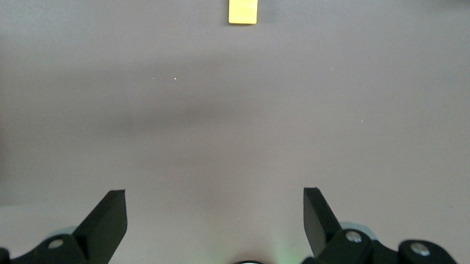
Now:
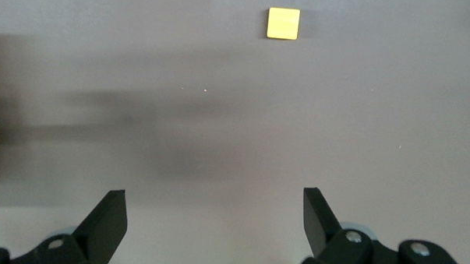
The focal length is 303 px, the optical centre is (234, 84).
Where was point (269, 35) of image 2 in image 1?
[231, 21]
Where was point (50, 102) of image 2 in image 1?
[24, 99]
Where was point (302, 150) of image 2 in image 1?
[271, 131]
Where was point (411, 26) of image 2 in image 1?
[363, 7]
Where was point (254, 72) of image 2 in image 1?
[220, 58]
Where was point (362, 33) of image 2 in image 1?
[319, 15]
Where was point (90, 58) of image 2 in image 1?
[61, 53]
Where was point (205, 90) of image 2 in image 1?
[175, 79]
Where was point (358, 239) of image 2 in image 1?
on the gripper
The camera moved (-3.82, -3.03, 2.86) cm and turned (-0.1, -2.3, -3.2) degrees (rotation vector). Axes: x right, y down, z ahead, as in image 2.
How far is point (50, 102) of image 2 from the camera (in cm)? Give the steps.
In image 1: (24, 99)
Lens distortion: small
Without the rotation = (24, 99) rotated by (0.1, 2.3, 3.2) degrees = (41, 87)
Disparity in y = 87 − 102 = -15 px
Pixels from centre = 87 − 84 = 3 px
Depth = (focal length × move down − pixels from centre × move ahead) / disparity = (303 × (-3.03) − 3 × 2.86) / (-15) = (-918.09 − 8.58) / (-15) = -926.67 / (-15) = 61.8 cm
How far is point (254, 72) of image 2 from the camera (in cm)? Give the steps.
In image 1: (220, 58)
Lens distortion: small
Without the rotation = (220, 58) rotated by (0.1, 2.3, 3.2) degrees = (234, 57)
Disparity in x = 234 − 254 = -20 px
Pixels from centre = 234 − 234 = 0 px
Depth = (focal length × move right − pixels from centre × move ahead) / disparity = (303 × (-3.82) − 0 × 2.86) / (-20) = (-1157.46 − 0) / (-20) = -1157.46 / (-20) = 57.9 cm
